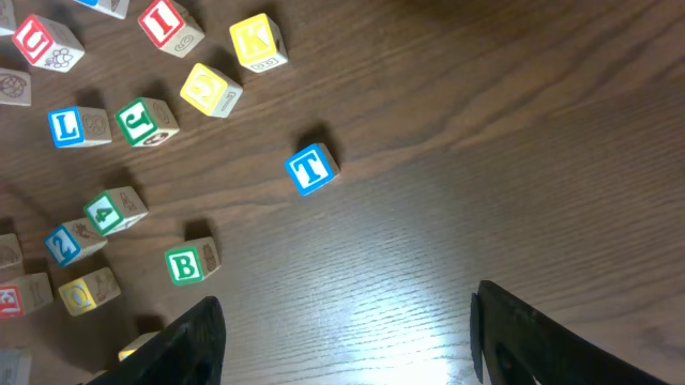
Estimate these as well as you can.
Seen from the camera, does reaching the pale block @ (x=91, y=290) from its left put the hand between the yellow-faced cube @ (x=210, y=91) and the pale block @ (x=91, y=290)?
no

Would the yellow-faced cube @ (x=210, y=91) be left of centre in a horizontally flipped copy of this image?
no

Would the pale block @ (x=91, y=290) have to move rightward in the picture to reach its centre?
yes

